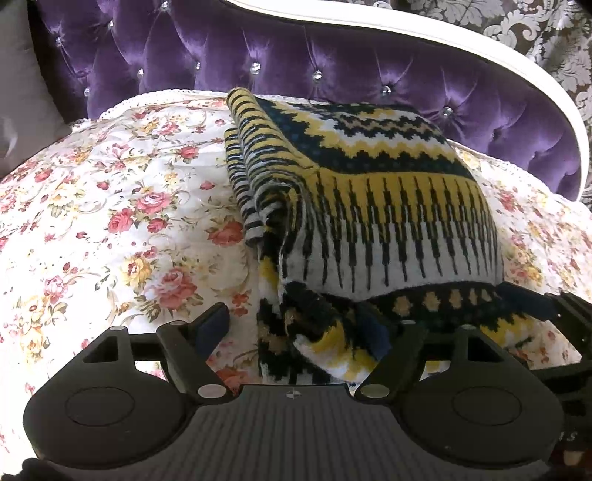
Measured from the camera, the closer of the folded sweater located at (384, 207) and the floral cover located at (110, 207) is the folded sweater.
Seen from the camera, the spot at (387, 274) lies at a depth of 14.8 centimetres.
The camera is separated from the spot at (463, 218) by 16.2 centimetres.
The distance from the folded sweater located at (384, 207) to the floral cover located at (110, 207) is 20.1 centimetres.
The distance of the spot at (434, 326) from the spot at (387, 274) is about 4.2 centimetres.
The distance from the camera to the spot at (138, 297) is 14.3 centimetres.
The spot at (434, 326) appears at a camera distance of 13.9 centimetres.
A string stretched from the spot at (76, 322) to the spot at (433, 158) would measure 26.7 centimetres.
